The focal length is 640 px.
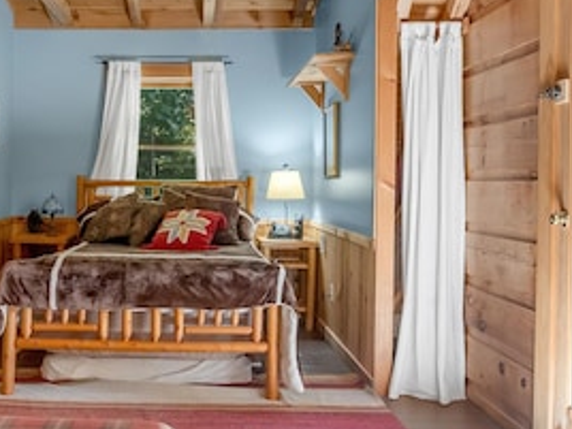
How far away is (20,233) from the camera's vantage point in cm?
535

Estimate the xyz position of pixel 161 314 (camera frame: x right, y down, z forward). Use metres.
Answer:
(-0.70, 0.55, 3.45)

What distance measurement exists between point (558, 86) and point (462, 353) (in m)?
1.55

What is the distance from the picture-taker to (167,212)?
4741 millimetres

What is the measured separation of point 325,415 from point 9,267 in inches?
72.8

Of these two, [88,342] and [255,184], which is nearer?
[88,342]

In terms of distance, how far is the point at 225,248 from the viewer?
14.0 feet

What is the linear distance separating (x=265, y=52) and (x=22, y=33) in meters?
2.27

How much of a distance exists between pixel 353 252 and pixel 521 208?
1257mm

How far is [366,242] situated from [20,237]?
2971 mm

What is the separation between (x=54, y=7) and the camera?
17.0 feet

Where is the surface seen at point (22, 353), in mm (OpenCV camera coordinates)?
(-1811, 951, 4171)

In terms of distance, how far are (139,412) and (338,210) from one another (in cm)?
220

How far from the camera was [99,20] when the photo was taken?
5623 mm

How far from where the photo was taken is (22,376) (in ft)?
12.0

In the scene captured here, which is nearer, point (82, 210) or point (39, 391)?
point (39, 391)

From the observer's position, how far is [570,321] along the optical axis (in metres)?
2.90

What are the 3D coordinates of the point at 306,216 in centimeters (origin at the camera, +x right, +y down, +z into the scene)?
(14, 1, 588)

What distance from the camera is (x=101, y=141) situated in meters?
5.64

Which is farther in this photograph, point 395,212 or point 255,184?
point 255,184

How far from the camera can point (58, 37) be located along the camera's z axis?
562 centimetres
